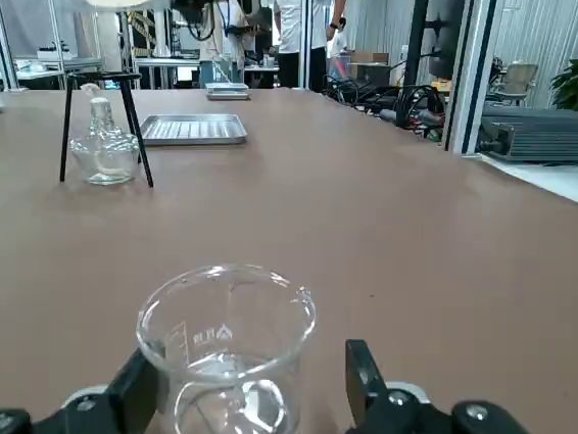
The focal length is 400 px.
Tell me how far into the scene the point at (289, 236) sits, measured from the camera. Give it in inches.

around 13.9 inches

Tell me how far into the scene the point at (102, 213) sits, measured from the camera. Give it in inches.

around 15.2 inches

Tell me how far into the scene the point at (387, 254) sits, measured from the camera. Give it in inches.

around 12.9 inches

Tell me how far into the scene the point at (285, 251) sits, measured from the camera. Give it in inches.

around 12.8 inches

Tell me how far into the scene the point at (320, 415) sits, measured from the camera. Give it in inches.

around 7.1 inches

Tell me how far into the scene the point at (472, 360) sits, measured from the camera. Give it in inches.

around 8.5 inches

